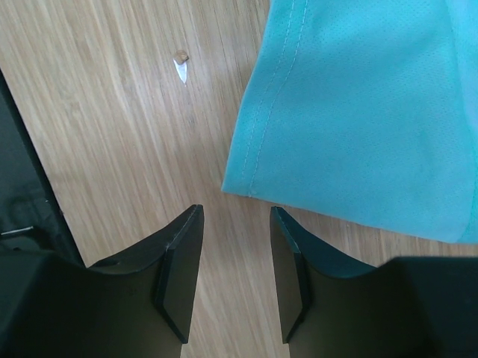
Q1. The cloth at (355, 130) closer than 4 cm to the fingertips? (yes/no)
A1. no

